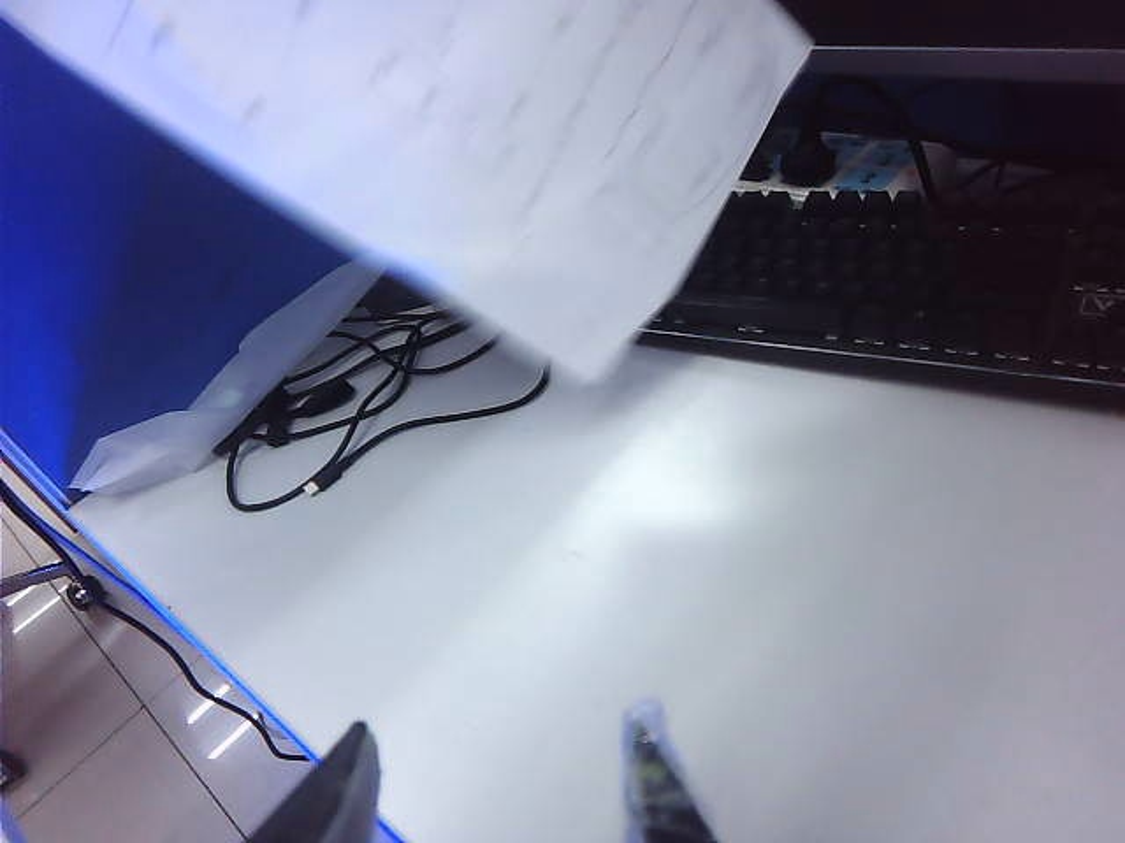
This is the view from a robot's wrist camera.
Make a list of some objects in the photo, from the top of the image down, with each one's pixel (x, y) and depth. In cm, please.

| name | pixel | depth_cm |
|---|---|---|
| black power plug | [809, 162] | 58.1 |
| white power strip | [867, 164] | 57.8 |
| black keyboard | [1016, 295] | 42.8 |
| clear plastic bag | [160, 448] | 56.2 |

